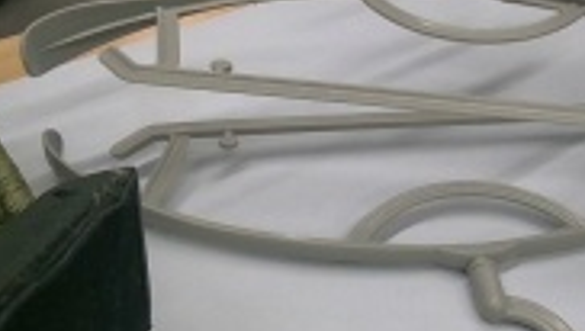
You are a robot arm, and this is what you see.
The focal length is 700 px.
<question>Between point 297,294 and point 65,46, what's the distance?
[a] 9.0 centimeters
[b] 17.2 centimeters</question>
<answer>b</answer>
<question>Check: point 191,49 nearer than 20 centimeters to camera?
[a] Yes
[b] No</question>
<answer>b</answer>
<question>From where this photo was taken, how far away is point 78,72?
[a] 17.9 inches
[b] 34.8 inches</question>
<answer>a</answer>
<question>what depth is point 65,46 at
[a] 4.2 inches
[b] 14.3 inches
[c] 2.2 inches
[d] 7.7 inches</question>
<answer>b</answer>
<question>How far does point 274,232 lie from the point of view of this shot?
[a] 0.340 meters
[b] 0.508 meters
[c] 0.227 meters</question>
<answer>a</answer>
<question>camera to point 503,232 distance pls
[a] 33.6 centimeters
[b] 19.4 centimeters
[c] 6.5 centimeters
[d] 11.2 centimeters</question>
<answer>a</answer>
